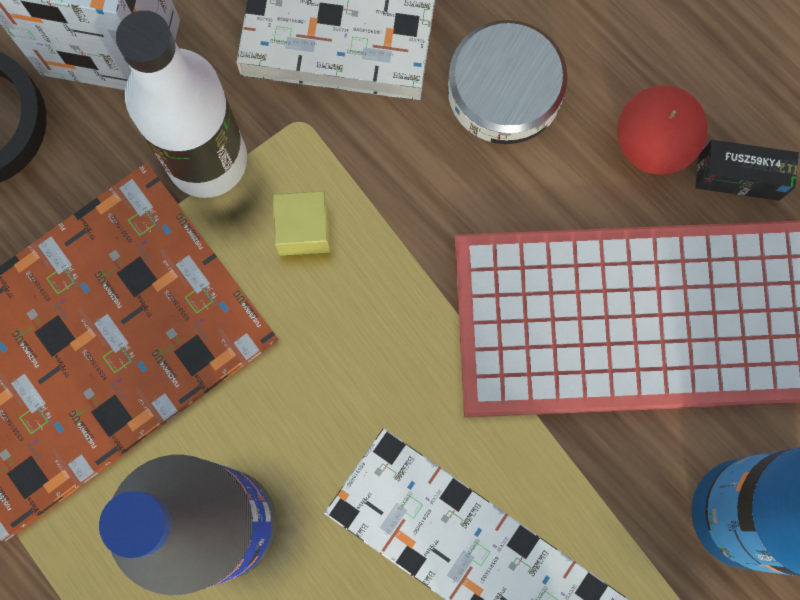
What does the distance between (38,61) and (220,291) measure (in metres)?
0.212

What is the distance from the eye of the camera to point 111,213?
885mm

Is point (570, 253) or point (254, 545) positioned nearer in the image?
point (254, 545)

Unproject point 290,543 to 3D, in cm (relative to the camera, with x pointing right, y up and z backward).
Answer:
(-7.6, -16.9, -85.7)

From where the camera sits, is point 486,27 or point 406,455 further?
point 486,27

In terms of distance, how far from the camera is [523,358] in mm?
864

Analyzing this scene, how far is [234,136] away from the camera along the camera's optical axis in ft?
2.748

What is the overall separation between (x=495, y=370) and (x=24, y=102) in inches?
15.28

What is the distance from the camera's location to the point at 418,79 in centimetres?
88.9

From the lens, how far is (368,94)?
91.6 cm

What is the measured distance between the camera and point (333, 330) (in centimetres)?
88.4

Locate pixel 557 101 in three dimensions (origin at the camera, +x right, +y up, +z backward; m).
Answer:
(0.112, 0.141, -0.880)

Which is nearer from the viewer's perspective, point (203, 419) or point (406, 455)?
point (406, 455)

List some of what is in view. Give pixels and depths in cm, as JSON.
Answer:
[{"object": "bottle", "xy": [180, 108], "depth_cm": 74.2}]

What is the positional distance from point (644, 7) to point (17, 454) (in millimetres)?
560

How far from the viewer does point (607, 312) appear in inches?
34.36

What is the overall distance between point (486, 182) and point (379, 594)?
304mm

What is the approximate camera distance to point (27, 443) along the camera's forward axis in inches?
33.70
